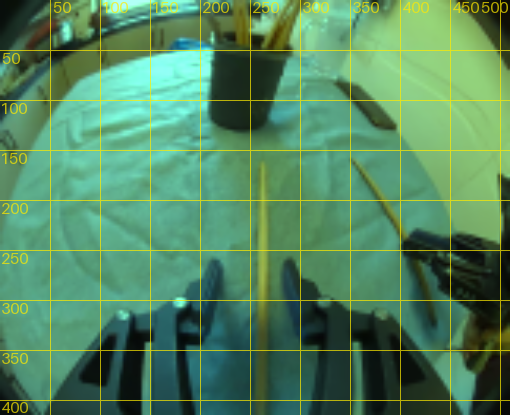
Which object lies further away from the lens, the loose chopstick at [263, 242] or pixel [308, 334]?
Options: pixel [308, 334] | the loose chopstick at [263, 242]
the loose chopstick at [263, 242]
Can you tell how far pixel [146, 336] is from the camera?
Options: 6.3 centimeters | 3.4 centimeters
6.3 centimeters
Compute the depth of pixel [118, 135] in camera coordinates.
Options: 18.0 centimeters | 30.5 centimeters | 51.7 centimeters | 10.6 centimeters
18.0 centimeters
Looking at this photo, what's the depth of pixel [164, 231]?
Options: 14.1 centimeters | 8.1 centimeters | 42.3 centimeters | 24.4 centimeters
14.1 centimeters
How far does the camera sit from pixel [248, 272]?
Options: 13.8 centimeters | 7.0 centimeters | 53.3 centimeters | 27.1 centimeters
13.8 centimeters
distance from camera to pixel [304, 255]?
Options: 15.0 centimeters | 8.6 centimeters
15.0 centimeters
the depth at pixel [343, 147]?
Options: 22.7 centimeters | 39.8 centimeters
22.7 centimeters
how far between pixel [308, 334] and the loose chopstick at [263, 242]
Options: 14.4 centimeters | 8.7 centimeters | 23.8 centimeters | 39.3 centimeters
8.7 centimeters
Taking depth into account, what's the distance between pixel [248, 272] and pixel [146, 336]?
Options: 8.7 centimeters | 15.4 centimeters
8.7 centimeters
